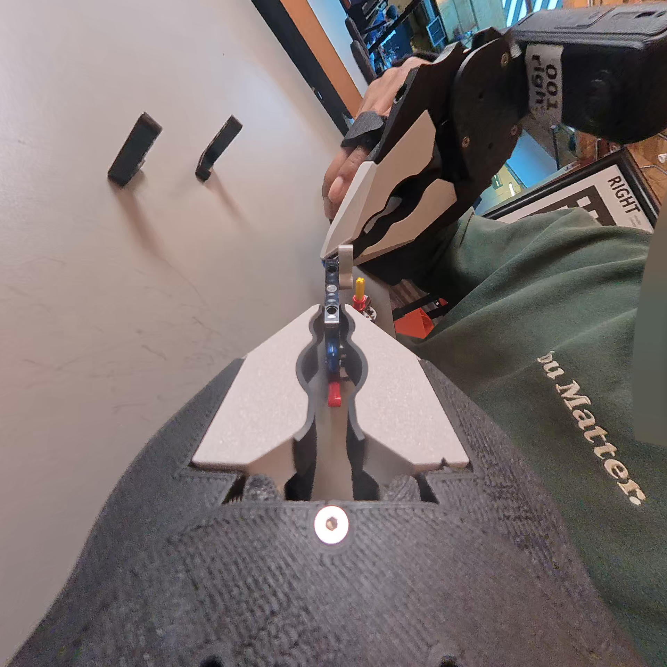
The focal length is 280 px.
Need depth of point (251, 497) from the camera.
(A) 6 cm
(B) 1 cm
(C) 2 cm
(D) 3 cm
Answer: A
Give me the depth of point (319, 356).
(A) 8 cm
(B) 21 cm
(C) 36 cm
(D) 13 cm
Answer: B
Identify the one closer to the camera: point (660, 162) or point (469, 0).
(A) point (469, 0)
(B) point (660, 162)
Answer: B
What is the true 3D distance from point (260, 263) to point (570, 343)?
(A) 13 cm
(B) 27 cm
Answer: B
